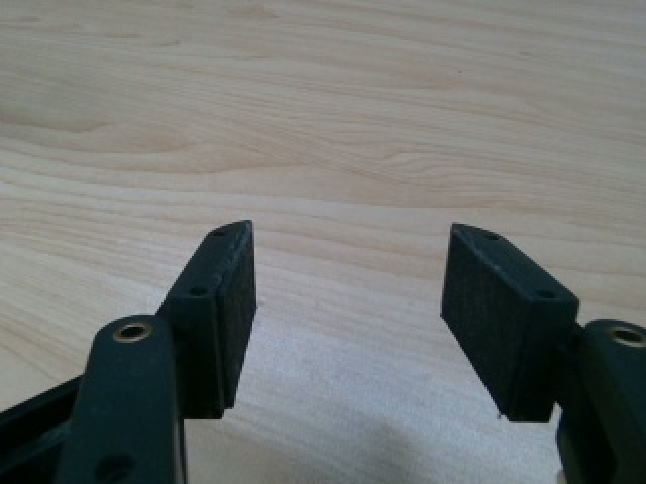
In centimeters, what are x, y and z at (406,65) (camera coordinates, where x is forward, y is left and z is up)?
(28.2, -5.4, 11.3)

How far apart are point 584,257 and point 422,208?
0.222 feet

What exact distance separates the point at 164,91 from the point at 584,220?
0.752ft

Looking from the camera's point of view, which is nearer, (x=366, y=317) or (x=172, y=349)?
(x=172, y=349)

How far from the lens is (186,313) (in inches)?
2.78

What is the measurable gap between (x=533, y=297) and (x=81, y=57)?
0.310 metres

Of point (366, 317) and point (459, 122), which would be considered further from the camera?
point (459, 122)

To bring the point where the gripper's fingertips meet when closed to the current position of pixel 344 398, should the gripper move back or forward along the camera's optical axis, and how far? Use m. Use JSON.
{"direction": "forward", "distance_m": 0.027}

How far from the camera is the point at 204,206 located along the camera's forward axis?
0.192m

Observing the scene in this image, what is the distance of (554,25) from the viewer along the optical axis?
0.330m

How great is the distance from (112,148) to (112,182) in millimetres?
27

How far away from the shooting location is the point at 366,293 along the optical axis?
16.6cm

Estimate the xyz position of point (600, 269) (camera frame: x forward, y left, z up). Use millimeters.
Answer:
(176, -111, -11)

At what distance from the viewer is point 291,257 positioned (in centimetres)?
17.5

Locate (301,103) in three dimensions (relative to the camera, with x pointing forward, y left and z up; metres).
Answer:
(0.248, 0.012, 0.078)

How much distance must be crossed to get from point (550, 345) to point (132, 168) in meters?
0.193

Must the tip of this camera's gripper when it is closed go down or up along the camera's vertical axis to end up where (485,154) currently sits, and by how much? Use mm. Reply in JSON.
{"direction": "up", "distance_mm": 51}

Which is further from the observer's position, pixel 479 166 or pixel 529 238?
pixel 479 166

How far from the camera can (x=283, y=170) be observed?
209 millimetres

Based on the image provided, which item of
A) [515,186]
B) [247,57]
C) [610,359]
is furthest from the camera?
[247,57]

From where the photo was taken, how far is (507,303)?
3.04 inches

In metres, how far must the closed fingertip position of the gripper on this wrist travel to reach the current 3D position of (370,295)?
0.055

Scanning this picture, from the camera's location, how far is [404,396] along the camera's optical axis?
0.461 ft

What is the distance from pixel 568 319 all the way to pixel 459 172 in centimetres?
15.0

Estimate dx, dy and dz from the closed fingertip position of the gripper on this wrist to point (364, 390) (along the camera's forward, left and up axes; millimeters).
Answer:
(29, -7, -41)

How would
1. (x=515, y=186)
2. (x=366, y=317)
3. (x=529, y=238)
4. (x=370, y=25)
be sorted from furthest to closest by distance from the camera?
1. (x=370, y=25)
2. (x=515, y=186)
3. (x=529, y=238)
4. (x=366, y=317)

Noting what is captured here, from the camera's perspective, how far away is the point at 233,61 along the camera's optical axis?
0.917ft
